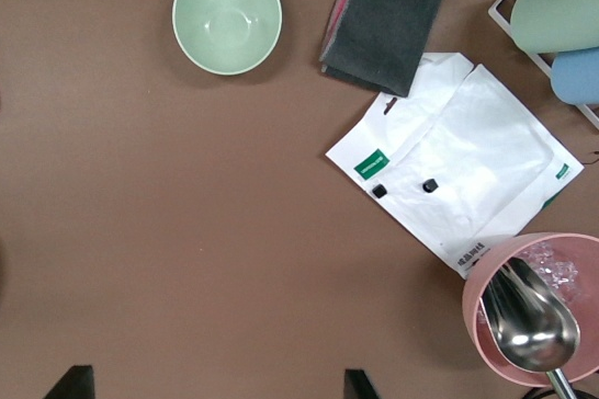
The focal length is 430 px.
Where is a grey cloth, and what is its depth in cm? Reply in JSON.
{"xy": [384, 26], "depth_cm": 50.4}
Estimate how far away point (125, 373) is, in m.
0.618
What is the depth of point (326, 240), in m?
0.579
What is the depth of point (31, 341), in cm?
60.5
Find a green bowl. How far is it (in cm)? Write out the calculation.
Location: (226, 14)
Opposite edges: (172, 17), (281, 17)
Apparent size = 281 − 172 = 109 px
Actual size ≈ 12.0 cm
Distance from the camera = focal length × actual size / apparent size = 430 × 12.0 / 109 = 47.3 cm
